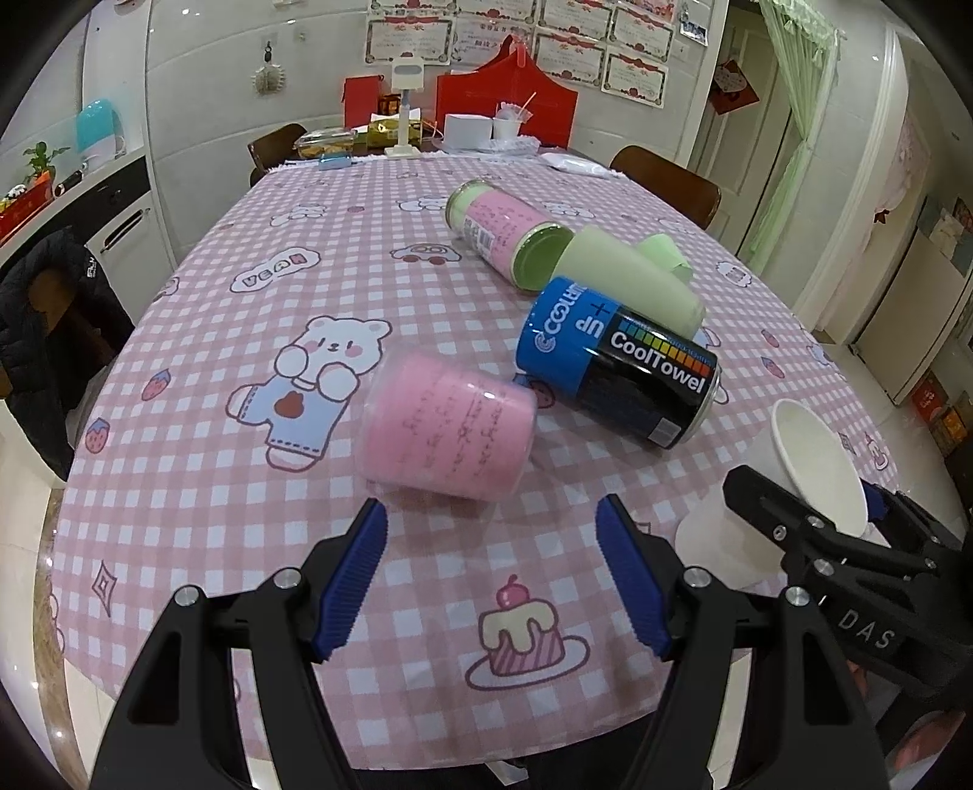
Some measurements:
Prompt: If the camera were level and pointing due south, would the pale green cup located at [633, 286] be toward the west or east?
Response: west

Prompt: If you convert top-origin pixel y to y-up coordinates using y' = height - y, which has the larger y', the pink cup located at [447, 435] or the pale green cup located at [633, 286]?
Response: the pale green cup

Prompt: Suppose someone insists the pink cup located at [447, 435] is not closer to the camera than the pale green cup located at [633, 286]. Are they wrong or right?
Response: wrong

